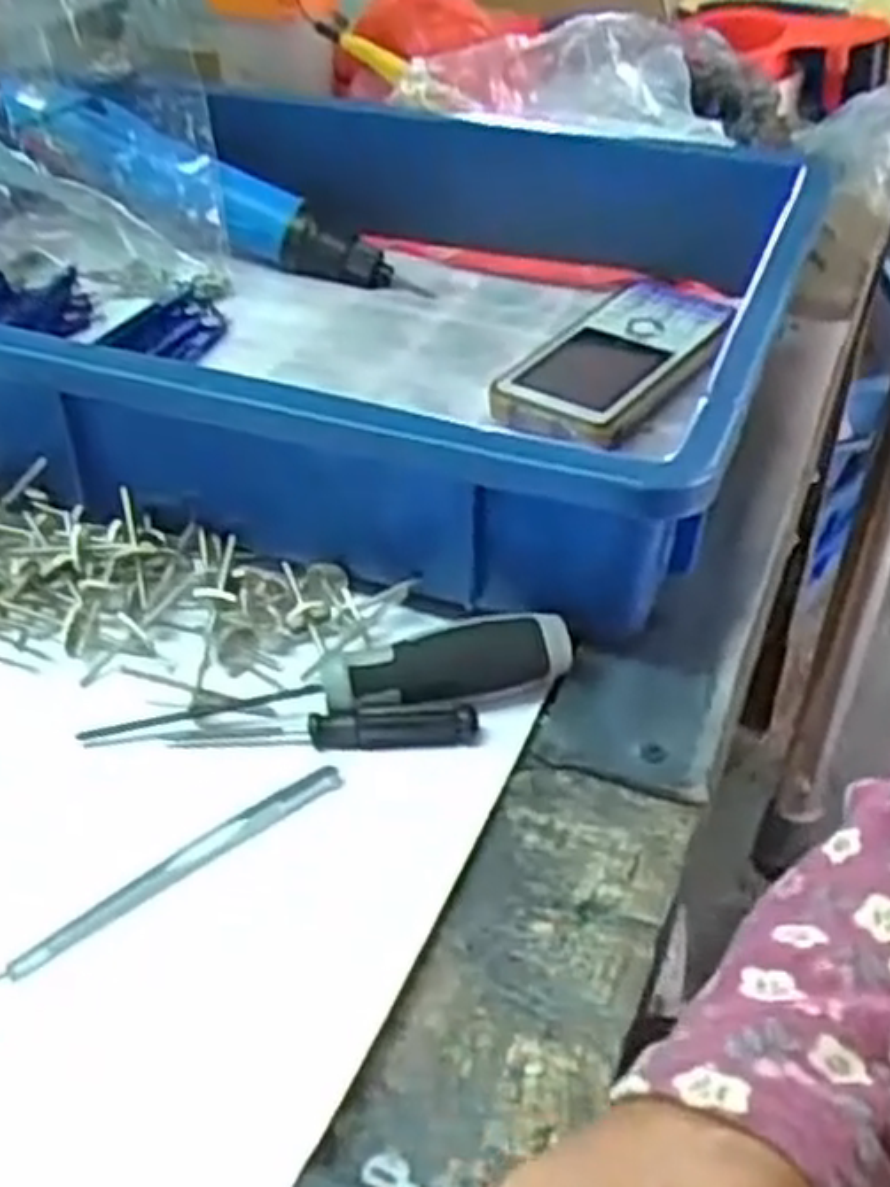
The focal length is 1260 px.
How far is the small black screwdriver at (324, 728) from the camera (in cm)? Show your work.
Opposite edges: (172, 738), (479, 726)
True size across the view ≈ 9.2 cm
Size in the image = √((479 - 172)² + (738 - 726)²) = 307 px
Distance from the camera = focal length · true size / size in the image = 1260 · 9.2 / 307 = 37.8 cm
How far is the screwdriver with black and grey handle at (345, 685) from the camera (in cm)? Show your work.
Opposite edges: (84, 741), (565, 622)
True size across the view ≈ 15.1 cm
Size in the image = √((565 - 84)² + (741 - 622)²) = 496 px
Distance from the camera = focal length · true size / size in the image = 1260 · 15.1 / 496 = 38.4 cm
